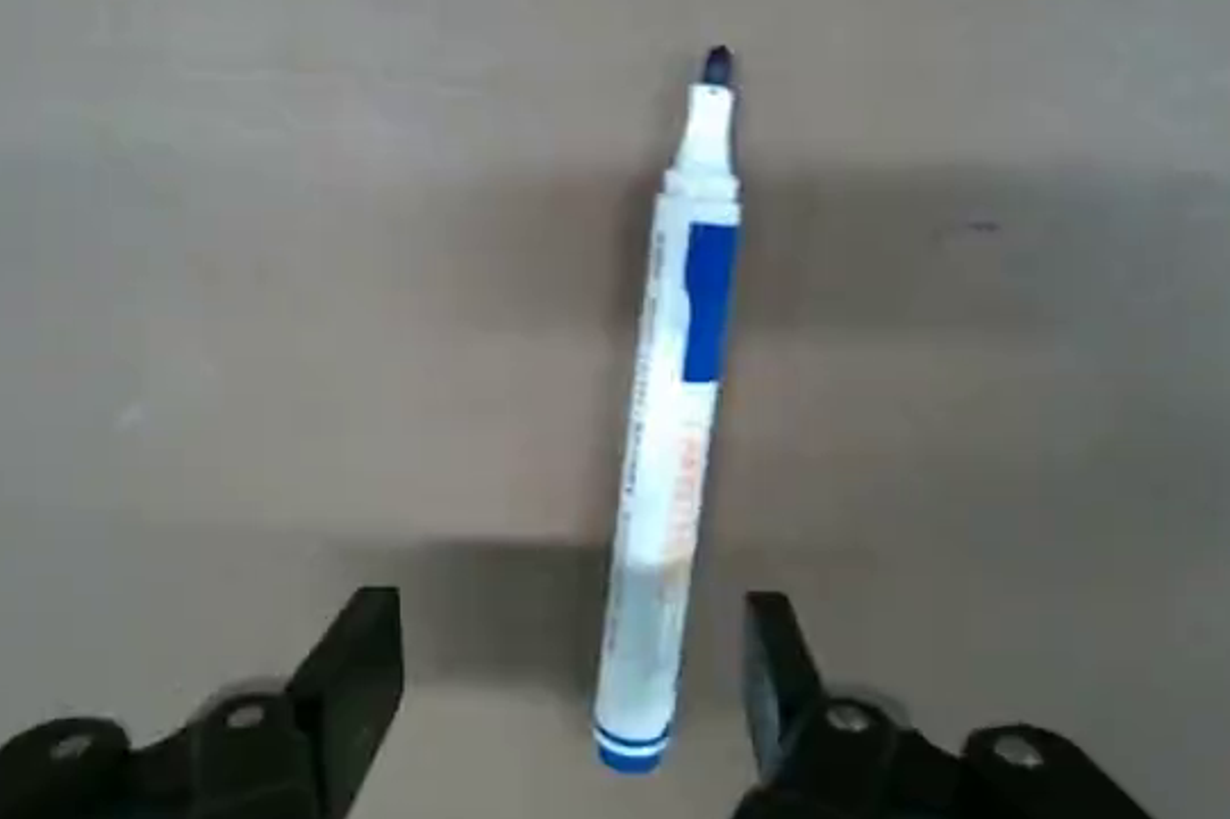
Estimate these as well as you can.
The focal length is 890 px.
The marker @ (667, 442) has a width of 16mm.
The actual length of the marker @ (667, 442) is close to 138mm.
